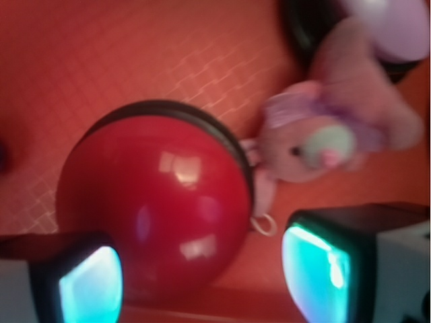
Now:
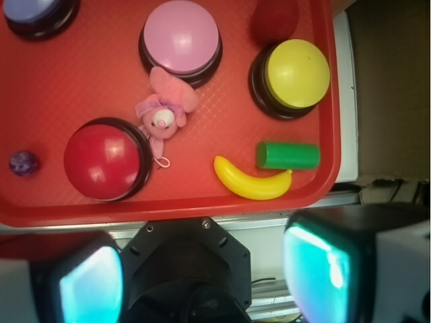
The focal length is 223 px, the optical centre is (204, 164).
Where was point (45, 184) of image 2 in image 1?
[11, 206]
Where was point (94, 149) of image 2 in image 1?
[150, 185]
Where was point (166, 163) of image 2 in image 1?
[269, 227]
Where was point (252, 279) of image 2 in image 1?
out of view
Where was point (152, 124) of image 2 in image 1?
[295, 150]
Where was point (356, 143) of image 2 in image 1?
out of view
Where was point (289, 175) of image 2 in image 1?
out of view
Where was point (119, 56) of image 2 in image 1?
out of view
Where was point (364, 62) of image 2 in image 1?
out of view
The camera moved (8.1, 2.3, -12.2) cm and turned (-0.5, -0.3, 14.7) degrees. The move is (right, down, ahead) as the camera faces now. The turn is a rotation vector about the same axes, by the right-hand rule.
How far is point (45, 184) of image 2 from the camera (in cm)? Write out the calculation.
In image 1: (11, 206)
Lens distortion: too large to triangulate
Depth by eye: about 22.6 cm
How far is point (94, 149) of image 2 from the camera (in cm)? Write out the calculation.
In image 1: (150, 185)
Lens distortion: small
Corrected for the turn = (150, 185) rotated by (0.5, 0.3, -14.7) degrees = (158, 196)
Parallax in x = 158 - 94 = 64 px
Pixels from centre = 158 - 204 = -46 px
Depth = (focal length * move right - pixels from centre * move ahead) / parallax = (223 * 8.1 - (-46) * (-12.2)) / 64 = (1806.3 - 561.2) / 64 = 1245.1 / 64 = 19.5 cm
